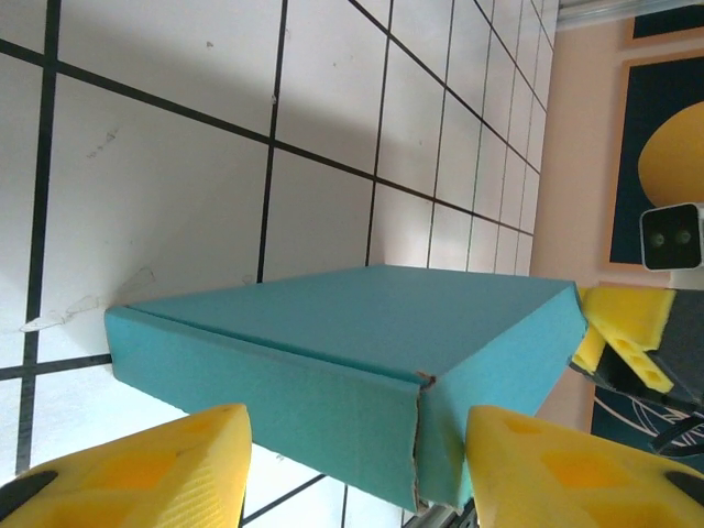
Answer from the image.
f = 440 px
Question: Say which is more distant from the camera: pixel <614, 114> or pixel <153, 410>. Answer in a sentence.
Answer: Between pixel <614, 114> and pixel <153, 410>, the object deeper in the scene is pixel <614, 114>.

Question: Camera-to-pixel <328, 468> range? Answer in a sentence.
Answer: The image puts pixel <328, 468> at a depth of 11.1 centimeters.

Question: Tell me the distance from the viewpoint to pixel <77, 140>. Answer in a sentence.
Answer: The distance from the camera to pixel <77, 140> is 14.8 centimeters.

